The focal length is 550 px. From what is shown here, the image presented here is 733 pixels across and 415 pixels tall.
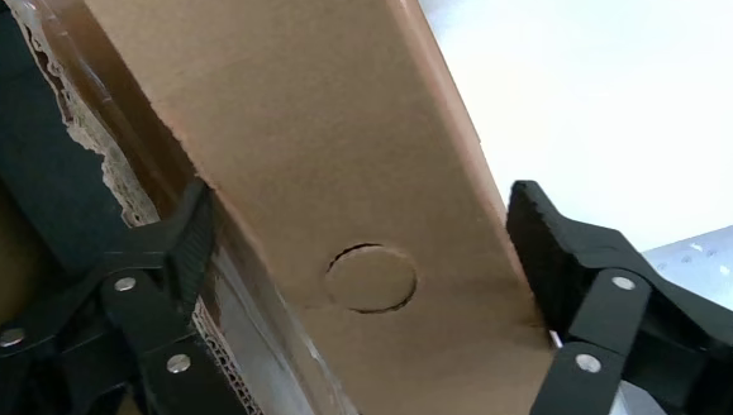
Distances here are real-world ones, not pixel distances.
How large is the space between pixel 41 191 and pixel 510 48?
0.362 meters

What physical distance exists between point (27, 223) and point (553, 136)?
0.408 m

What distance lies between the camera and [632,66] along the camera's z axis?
325 mm

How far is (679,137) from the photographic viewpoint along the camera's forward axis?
35.4 centimetres

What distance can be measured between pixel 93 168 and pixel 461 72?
28.9 centimetres

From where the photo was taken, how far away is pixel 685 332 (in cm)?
11.0

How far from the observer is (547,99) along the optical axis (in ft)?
1.079

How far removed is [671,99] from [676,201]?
7.6cm

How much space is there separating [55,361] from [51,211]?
0.384 metres

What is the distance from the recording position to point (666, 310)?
0.114m

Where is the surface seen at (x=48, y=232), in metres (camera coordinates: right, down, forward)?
(-0.260, 0.021, 0.430)

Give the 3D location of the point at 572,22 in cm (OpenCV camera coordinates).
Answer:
(11.2, -10.2, 30.7)

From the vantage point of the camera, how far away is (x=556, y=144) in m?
0.346

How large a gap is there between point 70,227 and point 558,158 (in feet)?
1.223

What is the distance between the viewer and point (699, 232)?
1.298 feet

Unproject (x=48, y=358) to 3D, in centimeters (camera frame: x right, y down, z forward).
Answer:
(-5.7, 2.7, 9.4)

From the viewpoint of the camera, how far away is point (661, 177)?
0.369 m

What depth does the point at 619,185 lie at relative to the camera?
368 millimetres
